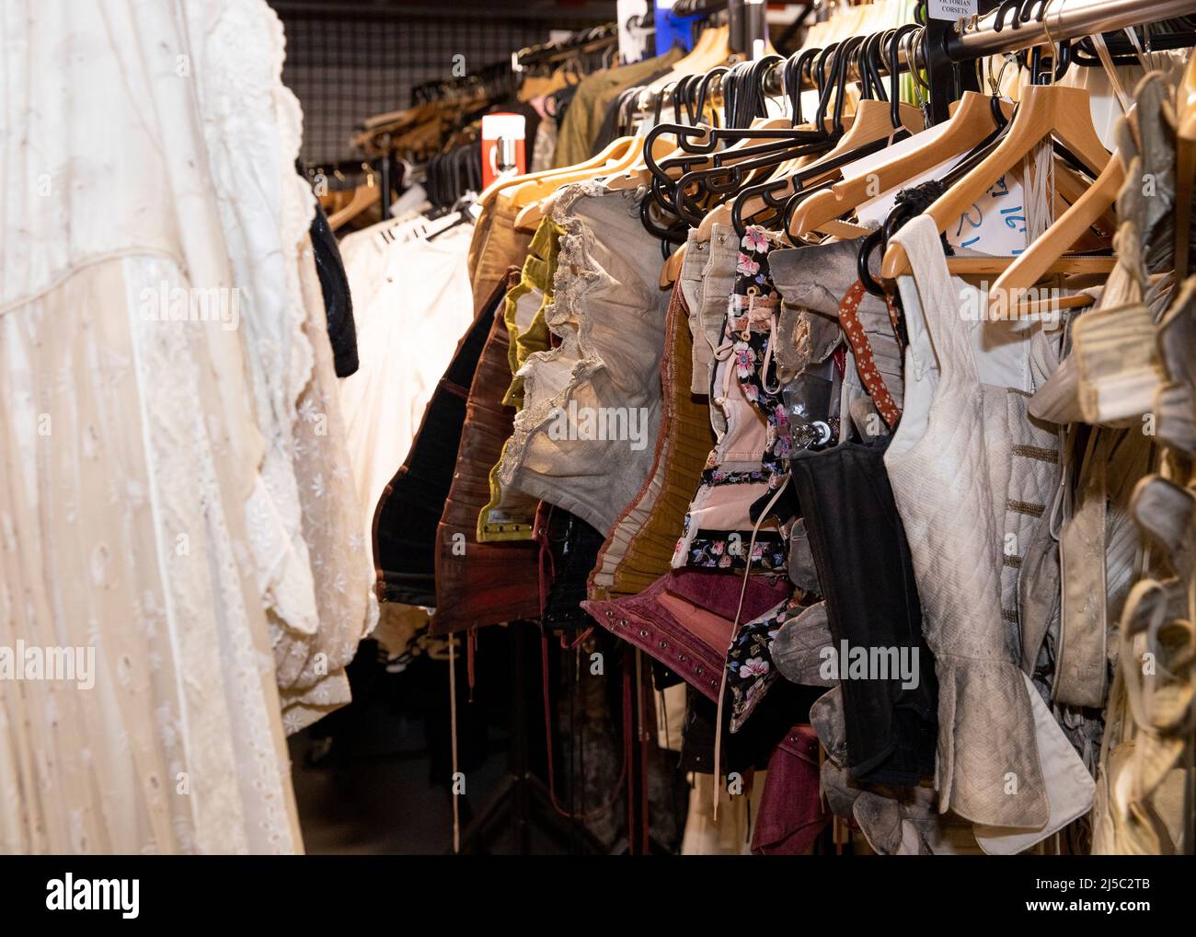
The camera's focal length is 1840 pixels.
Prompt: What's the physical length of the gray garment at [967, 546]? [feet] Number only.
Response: 1.8

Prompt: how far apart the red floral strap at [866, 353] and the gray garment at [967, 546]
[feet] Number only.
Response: 0.7

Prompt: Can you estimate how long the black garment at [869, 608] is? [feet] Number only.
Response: 1.0

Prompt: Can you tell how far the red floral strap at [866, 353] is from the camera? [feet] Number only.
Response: 5.8

